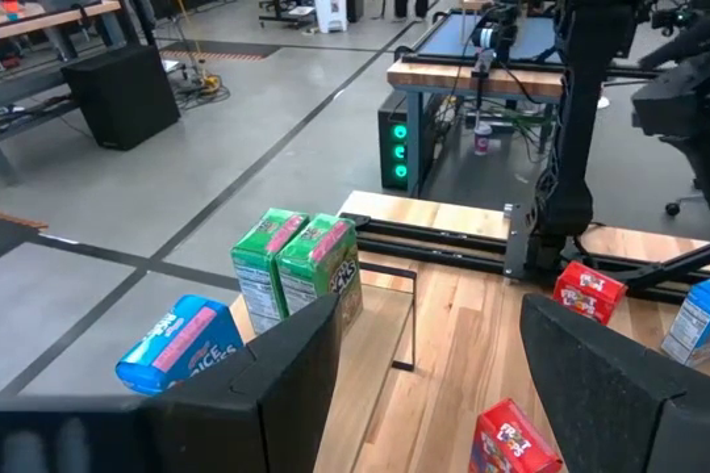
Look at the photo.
**To move the blue box near <192, 339> farther from the middle of the picture, which way would it have to go, left or right?
A) left B) right**
A

**If the photo were flipped vertically, which side would the blue box near <192, 339> be on, right or left?
A) right B) left**
B

